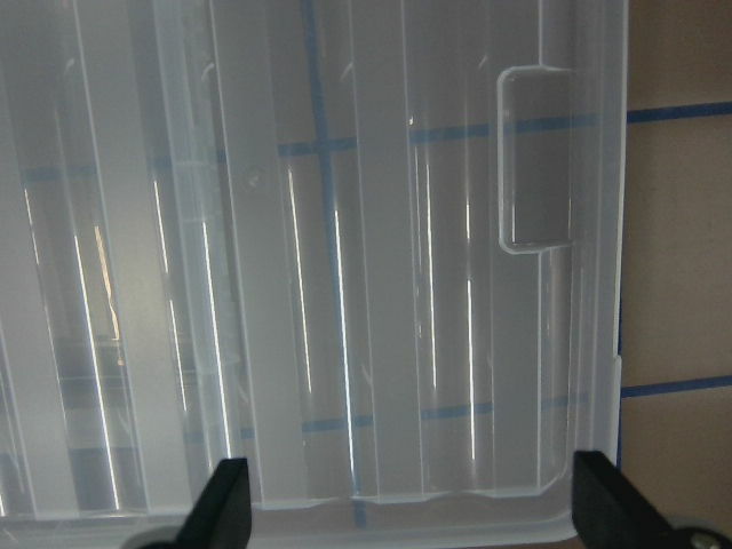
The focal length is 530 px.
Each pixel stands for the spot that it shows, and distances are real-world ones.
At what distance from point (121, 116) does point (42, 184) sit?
3.28 inches

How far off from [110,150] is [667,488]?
570 mm

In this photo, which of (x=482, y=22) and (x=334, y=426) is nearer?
(x=482, y=22)

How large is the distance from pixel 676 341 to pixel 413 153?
0.284 metres

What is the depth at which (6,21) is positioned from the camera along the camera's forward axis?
15.53 inches

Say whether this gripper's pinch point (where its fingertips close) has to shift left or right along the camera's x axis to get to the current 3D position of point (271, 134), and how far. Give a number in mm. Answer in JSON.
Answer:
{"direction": "left", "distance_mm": 88}

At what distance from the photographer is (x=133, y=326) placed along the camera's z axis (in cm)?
43.9

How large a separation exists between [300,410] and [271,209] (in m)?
0.175

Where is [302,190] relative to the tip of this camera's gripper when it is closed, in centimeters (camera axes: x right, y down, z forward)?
(-6.5, -12.6, 27.1)

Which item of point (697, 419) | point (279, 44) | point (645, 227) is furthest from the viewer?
point (697, 419)

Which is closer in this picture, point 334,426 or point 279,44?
point 279,44

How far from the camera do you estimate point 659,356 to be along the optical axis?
0.469m

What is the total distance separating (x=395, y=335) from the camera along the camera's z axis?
45.7 cm

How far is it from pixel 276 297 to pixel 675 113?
1.179ft

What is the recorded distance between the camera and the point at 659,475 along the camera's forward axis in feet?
1.612

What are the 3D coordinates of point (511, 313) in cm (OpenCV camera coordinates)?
(12.3, 3.4, 45.7)

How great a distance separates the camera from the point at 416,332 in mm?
457

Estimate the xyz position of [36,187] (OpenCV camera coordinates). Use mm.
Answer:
(-261, -69, 416)

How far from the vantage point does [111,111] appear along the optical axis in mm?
409

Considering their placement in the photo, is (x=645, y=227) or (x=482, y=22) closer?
(x=482, y=22)

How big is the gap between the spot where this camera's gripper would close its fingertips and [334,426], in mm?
320

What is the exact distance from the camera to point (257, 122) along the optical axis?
0.420m

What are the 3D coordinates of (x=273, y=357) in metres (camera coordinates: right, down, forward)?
(-0.080, 0.071, 0.453)

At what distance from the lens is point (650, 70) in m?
0.423

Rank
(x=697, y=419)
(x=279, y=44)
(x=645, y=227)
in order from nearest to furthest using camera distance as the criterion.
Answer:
(x=279, y=44), (x=645, y=227), (x=697, y=419)

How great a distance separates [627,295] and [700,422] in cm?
14.4

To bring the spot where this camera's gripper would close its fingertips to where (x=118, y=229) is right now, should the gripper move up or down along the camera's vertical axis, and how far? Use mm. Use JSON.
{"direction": "up", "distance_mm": 94}
